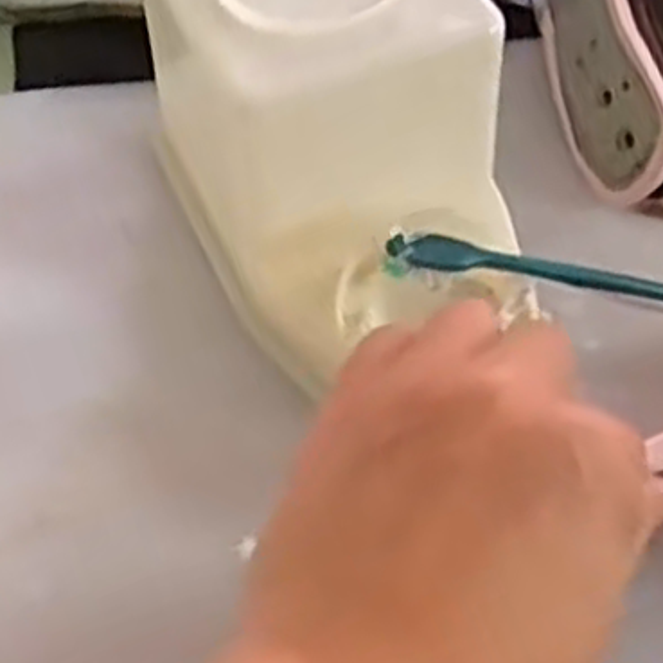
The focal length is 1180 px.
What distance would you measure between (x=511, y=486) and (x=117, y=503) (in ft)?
0.578

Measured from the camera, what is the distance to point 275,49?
383 millimetres

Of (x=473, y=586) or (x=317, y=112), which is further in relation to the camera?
(x=317, y=112)

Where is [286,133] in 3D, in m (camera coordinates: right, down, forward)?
(-0.015, -0.066, 0.394)

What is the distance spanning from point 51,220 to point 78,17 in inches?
4.93

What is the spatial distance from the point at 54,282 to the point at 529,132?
210 mm

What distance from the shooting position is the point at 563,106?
500 millimetres

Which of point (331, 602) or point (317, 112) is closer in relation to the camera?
point (331, 602)

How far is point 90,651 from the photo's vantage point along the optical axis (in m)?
0.369

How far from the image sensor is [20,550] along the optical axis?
0.393 metres

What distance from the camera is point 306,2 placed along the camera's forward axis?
0.390 metres

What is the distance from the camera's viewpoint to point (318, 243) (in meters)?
0.409

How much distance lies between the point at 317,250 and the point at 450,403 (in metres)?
0.138

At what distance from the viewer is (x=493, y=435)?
275 millimetres

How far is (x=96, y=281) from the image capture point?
463mm

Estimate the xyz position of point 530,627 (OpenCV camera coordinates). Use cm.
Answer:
(4.4, 6.5, 26.3)

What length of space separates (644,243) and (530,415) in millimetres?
221

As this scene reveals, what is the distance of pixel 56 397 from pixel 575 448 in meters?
0.224

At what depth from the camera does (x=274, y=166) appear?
0.395 meters

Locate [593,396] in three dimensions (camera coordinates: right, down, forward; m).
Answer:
(0.097, 0.024, 0.443)
